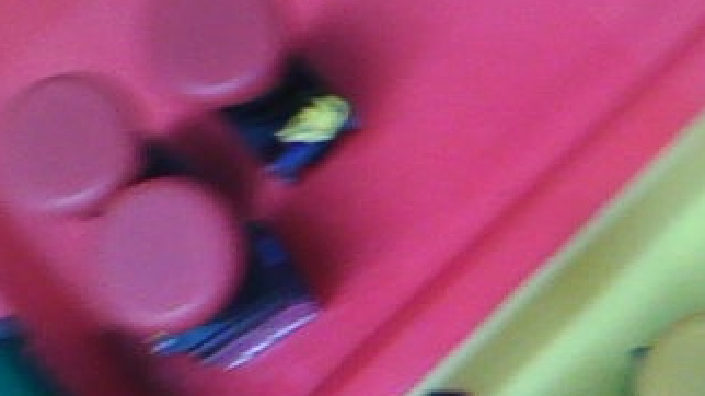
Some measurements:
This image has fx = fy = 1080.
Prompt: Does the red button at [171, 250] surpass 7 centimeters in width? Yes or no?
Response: No.

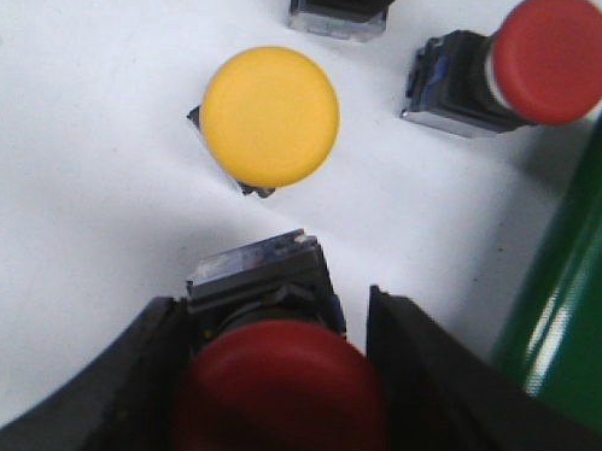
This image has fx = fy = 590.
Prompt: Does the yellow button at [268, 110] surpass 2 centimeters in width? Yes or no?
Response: Yes.

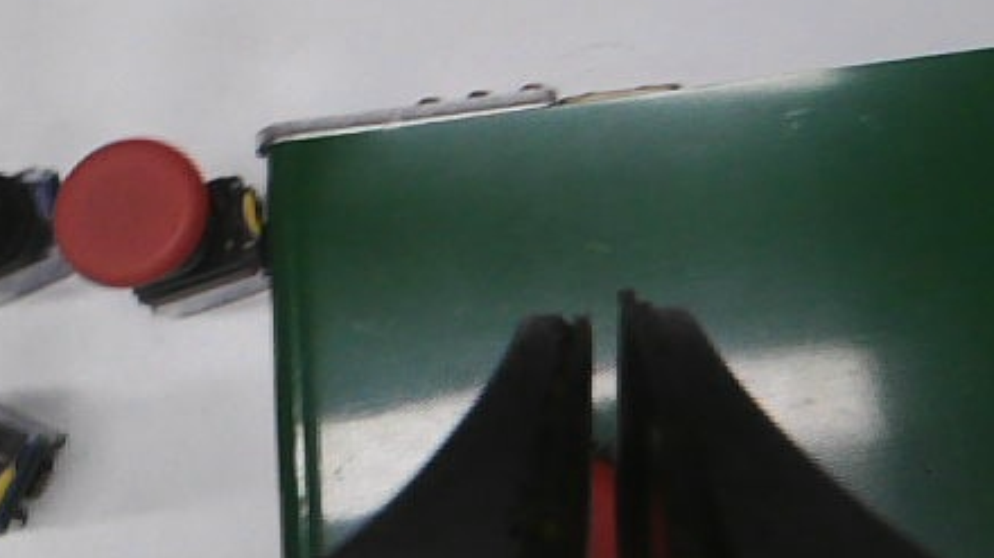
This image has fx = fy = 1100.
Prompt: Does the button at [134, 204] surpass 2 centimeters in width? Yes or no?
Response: Yes.

